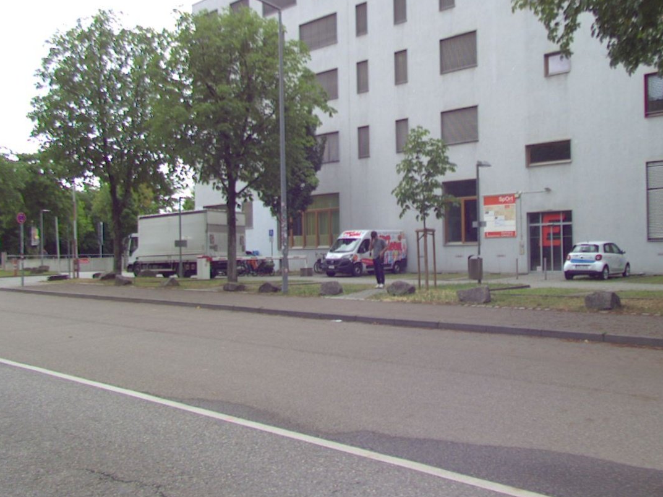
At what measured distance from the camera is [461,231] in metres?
35.5

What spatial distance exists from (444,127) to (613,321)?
2517cm

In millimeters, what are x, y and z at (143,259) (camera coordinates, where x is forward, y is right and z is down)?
(35083, -10440, 628)

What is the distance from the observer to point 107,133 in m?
24.9

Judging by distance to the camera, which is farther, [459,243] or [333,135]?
[333,135]

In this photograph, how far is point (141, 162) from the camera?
26.4 metres

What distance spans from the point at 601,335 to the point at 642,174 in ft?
67.8

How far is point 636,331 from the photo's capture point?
8.84m

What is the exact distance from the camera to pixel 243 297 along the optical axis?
17186 millimetres

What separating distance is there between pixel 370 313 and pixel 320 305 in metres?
2.33

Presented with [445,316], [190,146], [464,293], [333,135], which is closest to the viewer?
[445,316]

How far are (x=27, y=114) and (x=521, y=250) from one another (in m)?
23.0

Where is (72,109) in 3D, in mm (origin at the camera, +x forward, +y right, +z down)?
(24943, -10202, -5360)

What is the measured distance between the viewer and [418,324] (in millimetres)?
11406

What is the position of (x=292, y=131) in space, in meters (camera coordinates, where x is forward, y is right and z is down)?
(22.80, -1.39, -4.18)

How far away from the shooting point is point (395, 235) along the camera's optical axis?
3449 centimetres

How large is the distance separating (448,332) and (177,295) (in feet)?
33.7

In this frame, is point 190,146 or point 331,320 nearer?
point 331,320

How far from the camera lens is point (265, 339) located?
1009cm

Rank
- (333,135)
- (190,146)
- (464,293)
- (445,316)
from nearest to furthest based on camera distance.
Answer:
1. (445,316)
2. (464,293)
3. (190,146)
4. (333,135)

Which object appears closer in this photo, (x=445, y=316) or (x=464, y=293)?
(x=445, y=316)

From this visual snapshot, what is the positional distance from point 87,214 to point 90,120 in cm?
5881

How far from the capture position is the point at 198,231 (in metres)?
32.0
